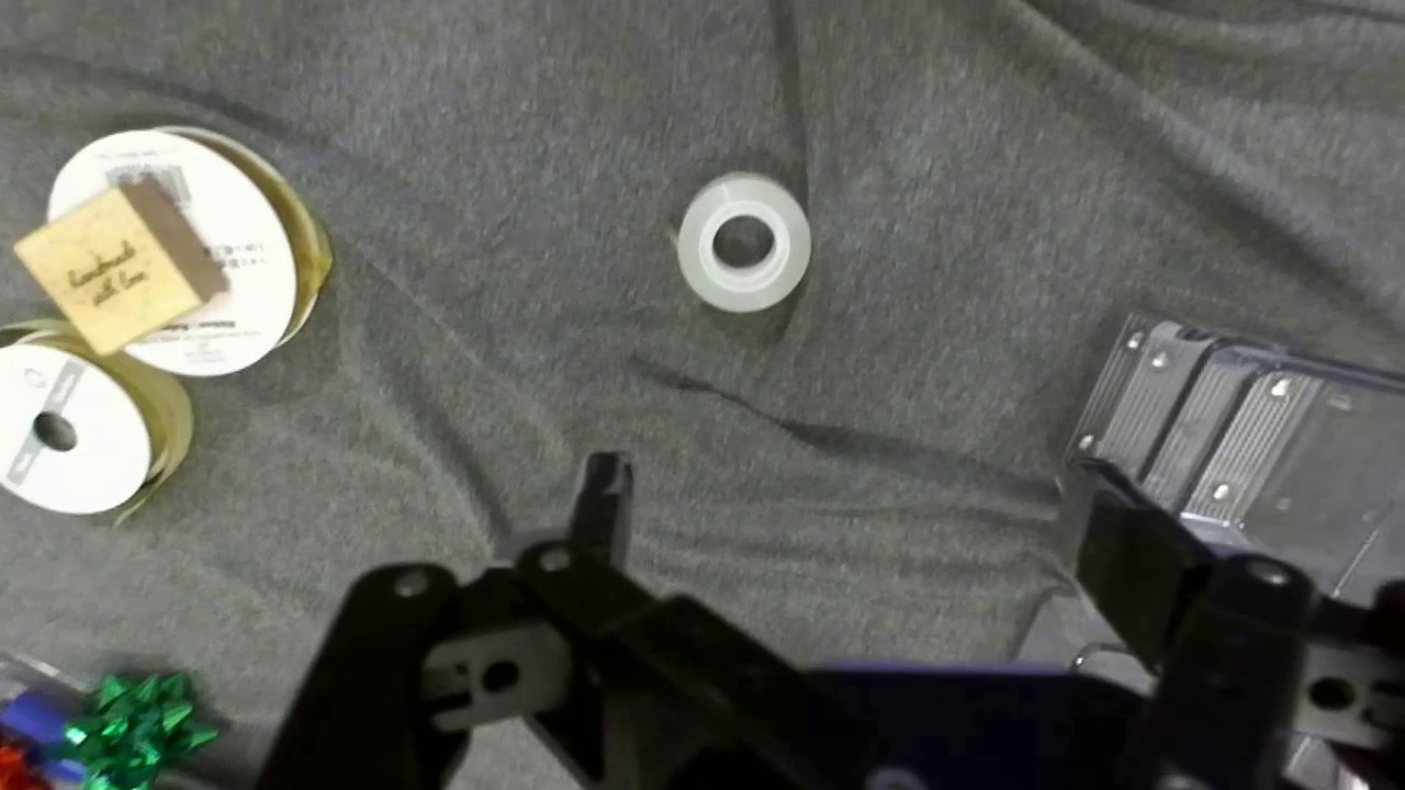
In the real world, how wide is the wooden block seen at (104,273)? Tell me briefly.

6.5cm

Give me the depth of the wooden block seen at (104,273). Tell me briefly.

Close to 32.6cm.

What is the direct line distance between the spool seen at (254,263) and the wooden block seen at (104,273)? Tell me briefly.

Around 5.5cm, point to point.

